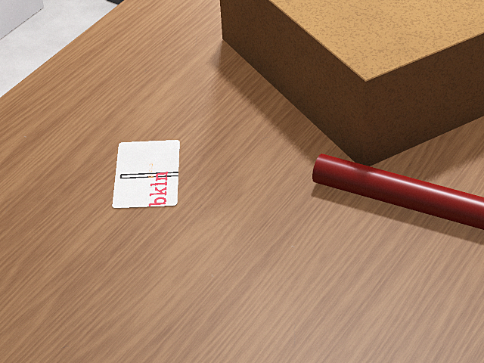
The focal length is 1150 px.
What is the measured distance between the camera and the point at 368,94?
3.024 feet

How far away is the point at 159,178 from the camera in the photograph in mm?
975

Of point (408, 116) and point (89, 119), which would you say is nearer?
point (408, 116)

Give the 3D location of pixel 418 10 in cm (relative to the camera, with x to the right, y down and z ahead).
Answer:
(15.2, -14.7, 98.4)

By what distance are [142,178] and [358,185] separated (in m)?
0.185

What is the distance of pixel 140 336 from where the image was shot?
0.844 m

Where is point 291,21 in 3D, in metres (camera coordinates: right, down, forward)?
(0.043, -0.138, 0.985)

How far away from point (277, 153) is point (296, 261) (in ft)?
0.434

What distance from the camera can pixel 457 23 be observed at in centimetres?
96.6

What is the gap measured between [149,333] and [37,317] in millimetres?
88

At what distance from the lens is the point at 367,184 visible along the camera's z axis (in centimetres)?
92.9

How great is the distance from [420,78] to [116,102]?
0.287 meters

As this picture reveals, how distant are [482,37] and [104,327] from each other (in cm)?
39.5

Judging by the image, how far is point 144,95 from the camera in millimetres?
1066

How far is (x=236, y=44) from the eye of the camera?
1.105 metres

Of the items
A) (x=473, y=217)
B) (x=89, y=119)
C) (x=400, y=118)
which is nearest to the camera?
(x=473, y=217)

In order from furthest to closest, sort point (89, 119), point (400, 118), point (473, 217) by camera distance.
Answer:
point (89, 119) → point (400, 118) → point (473, 217)

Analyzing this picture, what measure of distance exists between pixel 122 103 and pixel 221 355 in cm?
32.0

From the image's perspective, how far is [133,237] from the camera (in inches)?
36.33

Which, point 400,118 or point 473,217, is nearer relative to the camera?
point 473,217

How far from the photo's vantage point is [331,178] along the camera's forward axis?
0.941 metres

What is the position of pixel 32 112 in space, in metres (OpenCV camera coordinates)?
(-0.193, -0.064, 1.055)

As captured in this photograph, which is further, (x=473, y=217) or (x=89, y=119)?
(x=89, y=119)
